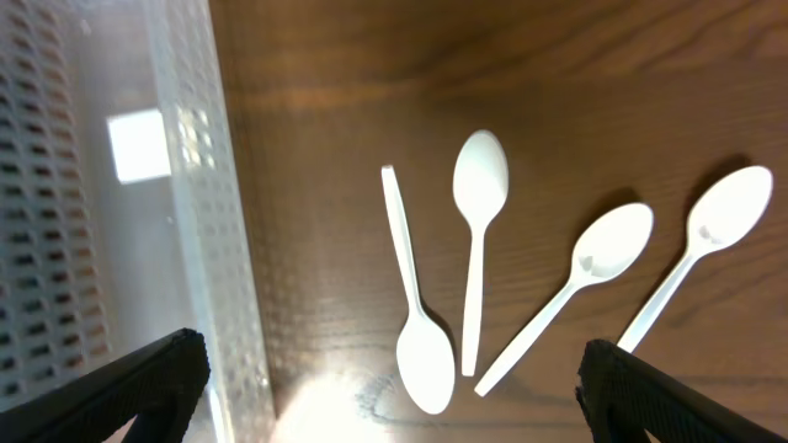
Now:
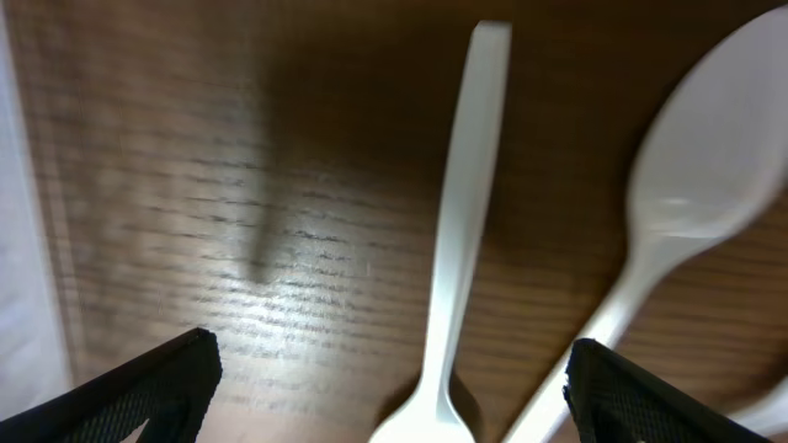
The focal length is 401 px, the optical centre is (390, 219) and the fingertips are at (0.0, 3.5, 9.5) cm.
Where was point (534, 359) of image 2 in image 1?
[459, 288]
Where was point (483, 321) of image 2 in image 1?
[428, 275]
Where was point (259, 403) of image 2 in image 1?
[345, 346]
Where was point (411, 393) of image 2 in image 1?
[407, 317]
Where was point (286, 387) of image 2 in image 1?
[355, 333]
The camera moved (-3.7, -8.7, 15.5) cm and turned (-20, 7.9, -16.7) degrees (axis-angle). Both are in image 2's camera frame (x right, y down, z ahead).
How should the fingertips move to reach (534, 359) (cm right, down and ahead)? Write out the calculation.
Same point in image 1: (459, 288)
Lens distortion: small
Corrected for the turn = (459, 288) rotated by (20, -7.9, 16.7) degrees = (401, 157)
Parallax in y = 157 - 359 = -202 px
Pixels from centre = 157 - 219 = -62 px
Depth = (focal length × move down - pixels from centre × move ahead) / parallax = (401 × (-8.7) - (-62) × 15.5) / (-202) = (-3488.7 - (-961)) / (-202) = -2527.7 / (-202) = 12.5 cm
Right of the camera = (x - centre x) × depth / focal length = (534 - 390) × 12.5 / 401 = 4.5 cm
Down from the camera = (y - centre y) × depth / focal length = (359 - 219) × 12.5 / 401 = 4.4 cm
Offset = (right, down, depth) - fingertips = (4.5, 4.4, 12.5) - (0.0, 3.5, 9.5) = (4.5, 0.9, 3.0) cm
If I closed now, would that point be between the fingertips? no
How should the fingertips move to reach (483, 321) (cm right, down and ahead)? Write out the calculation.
Same point in image 1: (428, 275)
Lens distortion: small
Corrected for the turn = (428, 275) rotated by (20, -7.9, 16.7) degrees = (376, 136)
Parallax in y = 136 - 321 = -185 px
Pixels from centre = 136 - 219 = -83 px
Depth = (focal length × move down - pixels from centre × move ahead) / parallax = (401 × (-8.7) - (-83) × 15.5) / (-185) = (-3488.7 - (-1286.5)) / (-185) = -2202.2 / (-185) = 11.9 cm
Right of the camera = (x - centre x) × depth / focal length = (483 - 390) × 11.9 / 401 = 2.8 cm
Down from the camera = (y - centre y) × depth / focal length = (321 - 219) × 11.9 / 401 = 3.0 cm
Offset = (right, down, depth) - fingertips = (2.8, 3.0, 11.9) - (0.0, 3.5, 9.5) = (2.8, -0.5, 2.4) cm
If I closed now, would that point be between the fingertips? no
